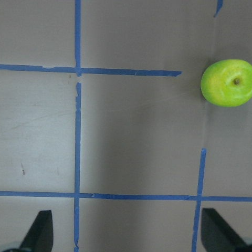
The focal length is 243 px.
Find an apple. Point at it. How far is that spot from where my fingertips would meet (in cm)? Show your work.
Where the fingertips would meet: at (125, 213), depth ≈ 16.0 cm
Apple: at (229, 83), depth ≈ 38.3 cm
Forward = object depth - fingertip depth = 38.3 - 16.0 = 22.3 cm
Right of the fingertips ≈ 18.1 cm
Down from the fingertips ≈ -12.5 cm
Total distance = sqrt(forward^2 + right^2 + down^2) = sqrt(22.3^2 + 18.1^2 + (-12.5)^2) = 31.3 cm
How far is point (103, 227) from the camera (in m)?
0.49
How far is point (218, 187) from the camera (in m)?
0.48
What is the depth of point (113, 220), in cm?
48.4
